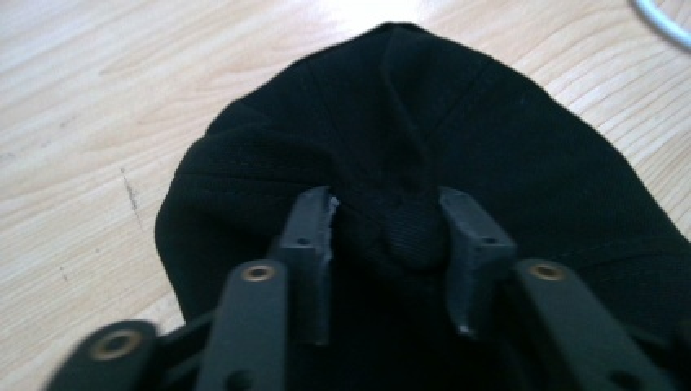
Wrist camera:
(1) Going by depth from the camera, is pixel (22,77) the nearer one relative to pixel (181,259)?
Solution: no
(2) Distance of pixel (592,25) from the lens?
Solution: 20.5 centimeters
(3) How far does pixel (258,43) lie from the point of view of this shot?
Solution: 22.4 centimeters
